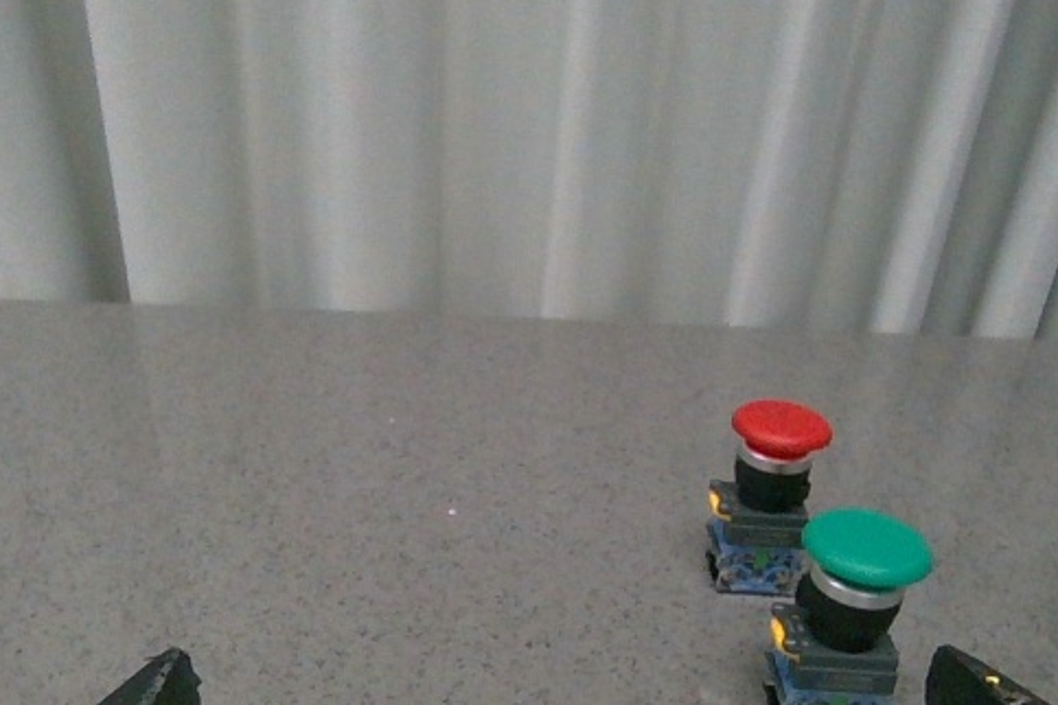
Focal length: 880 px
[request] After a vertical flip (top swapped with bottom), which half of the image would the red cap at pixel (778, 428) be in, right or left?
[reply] Right.
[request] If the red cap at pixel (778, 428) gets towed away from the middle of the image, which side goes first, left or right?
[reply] Right.
